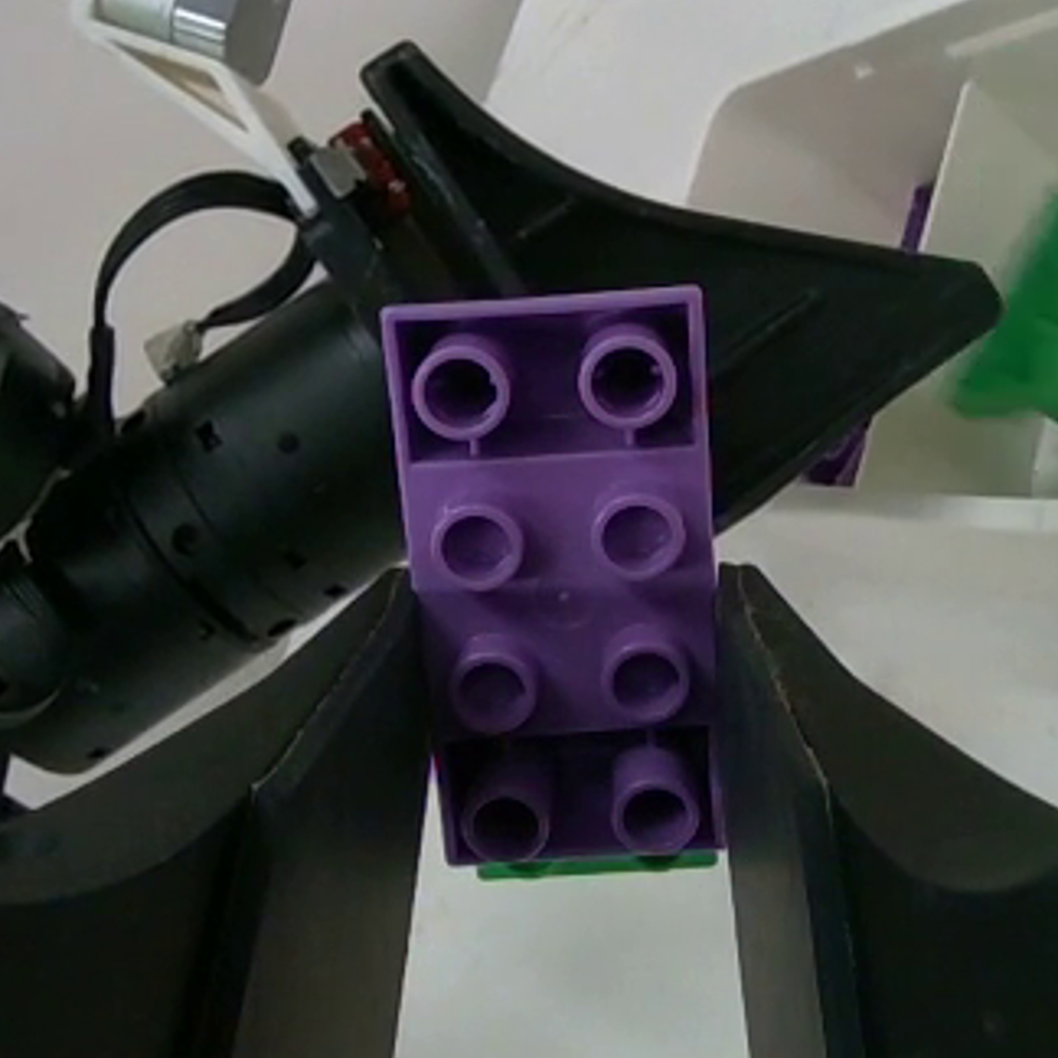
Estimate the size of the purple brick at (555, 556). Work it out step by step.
True size ≈ 5.9 cm
Endpoints: (542, 298), (571, 858)
Apparent size = √((571 - 542)² + (858 - 298)²) = 561 px
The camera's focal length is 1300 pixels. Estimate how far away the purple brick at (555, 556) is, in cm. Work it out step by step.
Depth = focal length × true size / apparent size = 1300 × 5.9 / 561 = 13.7 cm
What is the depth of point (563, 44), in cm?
79.6
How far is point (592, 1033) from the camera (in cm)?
43.5
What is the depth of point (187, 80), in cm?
23.1
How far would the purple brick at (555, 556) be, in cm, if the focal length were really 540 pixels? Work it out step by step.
Depth = focal length × true size / apparent size = 540 × 5.9 / 561 = 5.7 cm
